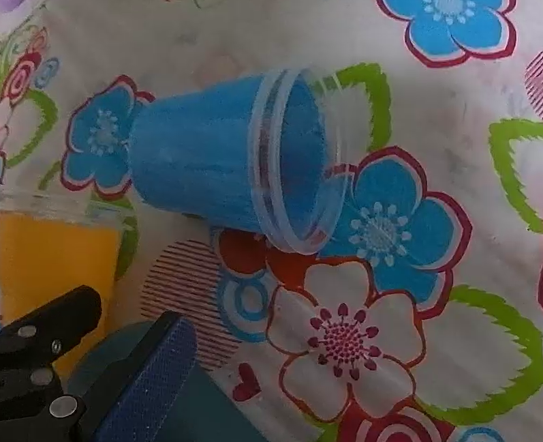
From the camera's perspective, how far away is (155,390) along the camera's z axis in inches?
3.76

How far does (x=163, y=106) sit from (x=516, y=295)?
176 mm

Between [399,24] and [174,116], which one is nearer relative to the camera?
[174,116]

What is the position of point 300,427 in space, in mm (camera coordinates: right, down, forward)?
(9, 92, 172)

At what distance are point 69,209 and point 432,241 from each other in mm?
208

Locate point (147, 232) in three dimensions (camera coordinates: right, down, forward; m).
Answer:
(-0.067, 0.007, 0.218)

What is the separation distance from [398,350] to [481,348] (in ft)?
0.119

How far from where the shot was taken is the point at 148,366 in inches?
3.68

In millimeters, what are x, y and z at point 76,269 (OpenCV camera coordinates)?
(-89, 22, 174)

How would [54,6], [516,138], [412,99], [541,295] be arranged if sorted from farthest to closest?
1. [54,6]
2. [412,99]
3. [516,138]
4. [541,295]

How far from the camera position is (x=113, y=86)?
10.08 inches

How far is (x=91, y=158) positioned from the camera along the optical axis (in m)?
0.244

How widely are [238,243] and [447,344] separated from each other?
106 millimetres

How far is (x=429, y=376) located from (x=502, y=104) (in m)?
0.139

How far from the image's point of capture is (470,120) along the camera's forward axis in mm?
186

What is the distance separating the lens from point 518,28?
19.2 centimetres

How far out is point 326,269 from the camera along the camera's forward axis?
0.615ft

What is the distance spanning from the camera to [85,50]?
10.93 inches

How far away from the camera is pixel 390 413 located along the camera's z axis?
0.535 ft

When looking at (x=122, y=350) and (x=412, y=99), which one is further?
(x=412, y=99)

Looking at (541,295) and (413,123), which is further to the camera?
(413,123)

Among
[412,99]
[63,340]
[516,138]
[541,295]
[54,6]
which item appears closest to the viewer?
[63,340]

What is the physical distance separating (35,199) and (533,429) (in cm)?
31.0
